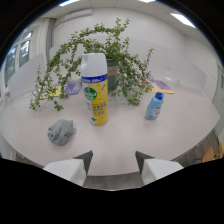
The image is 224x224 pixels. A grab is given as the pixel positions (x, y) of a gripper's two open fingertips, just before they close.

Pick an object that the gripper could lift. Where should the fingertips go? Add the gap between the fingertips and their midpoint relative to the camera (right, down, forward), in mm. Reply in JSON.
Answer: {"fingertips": [[149, 94], [165, 107]], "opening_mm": 77, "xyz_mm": [149, -39, 259]}

